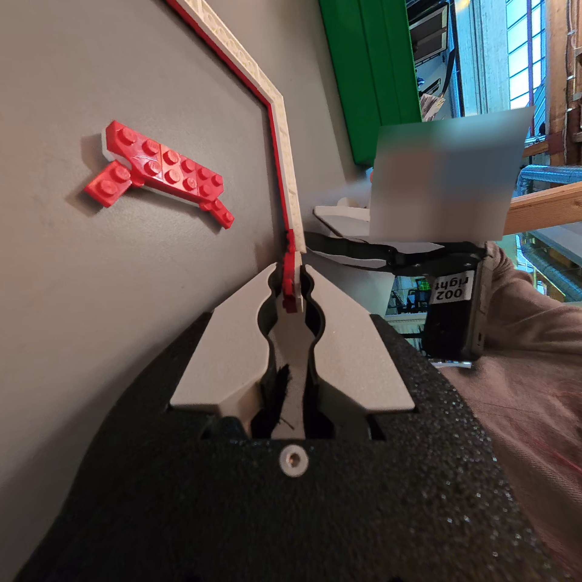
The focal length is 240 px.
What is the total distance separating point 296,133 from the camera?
0.753ft

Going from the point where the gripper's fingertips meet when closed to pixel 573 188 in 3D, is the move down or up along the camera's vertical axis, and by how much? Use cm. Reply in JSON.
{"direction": "up", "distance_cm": 52.3}

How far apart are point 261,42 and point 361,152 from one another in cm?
24.2

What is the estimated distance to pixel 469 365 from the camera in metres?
0.360

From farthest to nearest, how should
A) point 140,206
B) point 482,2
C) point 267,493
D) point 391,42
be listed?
point 482,2, point 391,42, point 140,206, point 267,493

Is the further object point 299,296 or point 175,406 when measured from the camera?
point 299,296

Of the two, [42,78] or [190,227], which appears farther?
[190,227]

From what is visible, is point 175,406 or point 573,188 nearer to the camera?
point 175,406

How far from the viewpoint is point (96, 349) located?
0.079m

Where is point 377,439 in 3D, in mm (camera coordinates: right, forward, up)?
(21, 60, -37)

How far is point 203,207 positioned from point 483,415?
1.128 feet

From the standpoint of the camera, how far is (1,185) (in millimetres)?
66

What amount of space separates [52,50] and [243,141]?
0.310ft

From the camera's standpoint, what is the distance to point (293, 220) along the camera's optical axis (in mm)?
174

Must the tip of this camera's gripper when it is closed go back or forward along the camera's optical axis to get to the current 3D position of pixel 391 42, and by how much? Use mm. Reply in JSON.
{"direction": "forward", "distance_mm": 170}

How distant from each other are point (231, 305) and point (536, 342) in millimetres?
424

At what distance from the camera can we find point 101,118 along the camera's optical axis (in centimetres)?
8.8

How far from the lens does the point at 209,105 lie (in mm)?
136

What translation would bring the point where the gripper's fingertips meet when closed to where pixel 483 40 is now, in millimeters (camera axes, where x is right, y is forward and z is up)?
(3680, 4528, 4787)

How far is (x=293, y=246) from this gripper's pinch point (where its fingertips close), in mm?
16

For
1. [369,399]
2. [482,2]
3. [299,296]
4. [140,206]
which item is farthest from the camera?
[482,2]

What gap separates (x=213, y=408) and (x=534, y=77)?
749.9cm

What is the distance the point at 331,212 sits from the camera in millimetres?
156

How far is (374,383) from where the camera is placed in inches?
2.74

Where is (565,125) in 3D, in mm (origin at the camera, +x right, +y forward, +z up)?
(4633, 4122, 2801)

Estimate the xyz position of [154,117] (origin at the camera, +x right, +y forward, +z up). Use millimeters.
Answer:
(-59, 106, 76)

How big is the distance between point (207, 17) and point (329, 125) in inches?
8.69
